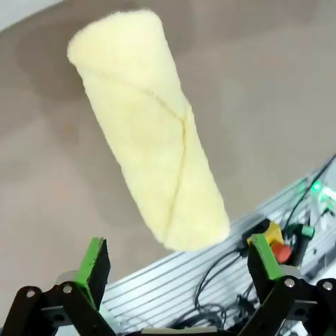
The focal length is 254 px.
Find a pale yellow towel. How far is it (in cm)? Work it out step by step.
Pixel: (150, 185)
Edge pixels: (110, 148), (194, 118)
Apparent span = √((194 - 110)² + (148 - 118)²) = 89 px
True span ≈ 7.4 cm
Depth = focal length × true span / apparent span = 254 × 7.4 / 89 = 21.1 cm
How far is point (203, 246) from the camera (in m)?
0.24
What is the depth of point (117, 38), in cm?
15.2
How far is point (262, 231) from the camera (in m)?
0.55
